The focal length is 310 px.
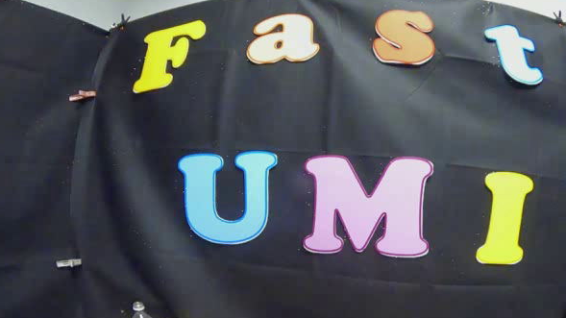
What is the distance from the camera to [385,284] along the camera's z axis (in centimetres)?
78.5

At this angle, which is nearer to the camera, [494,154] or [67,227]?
[494,154]

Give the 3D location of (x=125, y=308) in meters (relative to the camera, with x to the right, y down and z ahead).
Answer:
(-0.625, 0.602, 0.958)

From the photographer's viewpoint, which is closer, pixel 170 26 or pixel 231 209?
pixel 231 209

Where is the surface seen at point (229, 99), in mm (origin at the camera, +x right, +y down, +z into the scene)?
(-171, -221, 978)

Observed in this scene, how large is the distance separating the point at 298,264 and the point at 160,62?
945mm

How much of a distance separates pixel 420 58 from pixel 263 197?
68.0cm

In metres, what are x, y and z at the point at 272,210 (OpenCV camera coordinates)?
(-0.032, 0.170, 0.897)

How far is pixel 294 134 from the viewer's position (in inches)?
35.99

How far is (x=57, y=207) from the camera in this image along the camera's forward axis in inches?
37.43

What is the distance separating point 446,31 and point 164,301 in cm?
140.7

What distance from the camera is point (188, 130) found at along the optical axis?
3.281 feet

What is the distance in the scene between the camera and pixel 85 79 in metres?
1.096

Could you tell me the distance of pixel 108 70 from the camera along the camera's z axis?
1139 mm

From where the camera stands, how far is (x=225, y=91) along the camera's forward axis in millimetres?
985

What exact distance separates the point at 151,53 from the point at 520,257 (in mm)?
1508

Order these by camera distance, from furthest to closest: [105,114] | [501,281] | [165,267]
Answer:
1. [105,114]
2. [165,267]
3. [501,281]

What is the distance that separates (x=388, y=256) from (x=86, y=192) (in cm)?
109.8

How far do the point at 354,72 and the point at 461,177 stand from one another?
0.467m

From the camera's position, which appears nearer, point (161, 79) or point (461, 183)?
point (461, 183)

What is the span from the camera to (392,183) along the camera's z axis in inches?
32.67

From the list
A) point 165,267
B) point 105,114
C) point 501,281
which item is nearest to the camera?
point 501,281

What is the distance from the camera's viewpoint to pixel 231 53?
1.004m
